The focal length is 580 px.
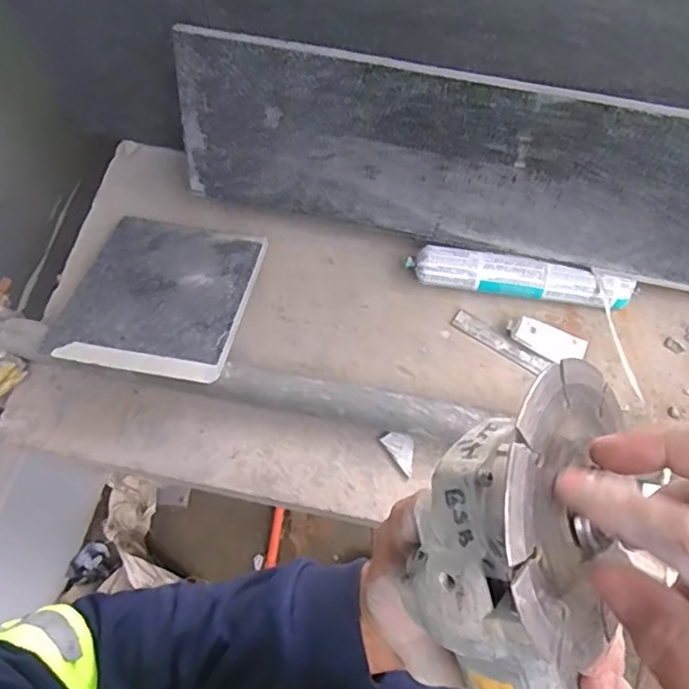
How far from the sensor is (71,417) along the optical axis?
723mm

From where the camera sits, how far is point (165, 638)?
0.322 meters

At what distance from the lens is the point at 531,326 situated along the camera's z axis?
0.716m

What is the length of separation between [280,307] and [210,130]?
0.761ft

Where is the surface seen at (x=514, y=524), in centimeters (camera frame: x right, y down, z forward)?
(5.1, 5.3, 17.1)

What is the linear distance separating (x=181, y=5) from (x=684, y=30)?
504mm

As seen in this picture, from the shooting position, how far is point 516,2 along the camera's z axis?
0.517 m

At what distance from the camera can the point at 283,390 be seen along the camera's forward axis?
0.662m

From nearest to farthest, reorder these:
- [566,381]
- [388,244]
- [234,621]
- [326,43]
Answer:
[566,381] < [234,621] < [326,43] < [388,244]

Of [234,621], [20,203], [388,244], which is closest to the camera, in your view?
[234,621]

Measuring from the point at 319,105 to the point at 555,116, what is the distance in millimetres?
255

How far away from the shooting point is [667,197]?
2.101 ft

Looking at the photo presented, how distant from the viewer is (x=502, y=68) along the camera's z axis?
1.948 ft

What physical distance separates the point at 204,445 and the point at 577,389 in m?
0.554

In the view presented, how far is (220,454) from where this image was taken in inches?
27.01

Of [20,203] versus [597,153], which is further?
[20,203]

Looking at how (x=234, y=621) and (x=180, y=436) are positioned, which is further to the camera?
(x=180, y=436)

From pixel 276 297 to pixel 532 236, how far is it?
13.07 inches

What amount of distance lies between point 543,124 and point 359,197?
22.7cm

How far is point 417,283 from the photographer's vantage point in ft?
2.482

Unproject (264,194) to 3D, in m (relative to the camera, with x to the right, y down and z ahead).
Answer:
(-0.102, -0.194, 0.743)

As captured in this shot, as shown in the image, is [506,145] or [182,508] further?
[182,508]

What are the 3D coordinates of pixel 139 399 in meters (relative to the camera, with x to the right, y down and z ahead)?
(-0.254, 0.068, 0.717)
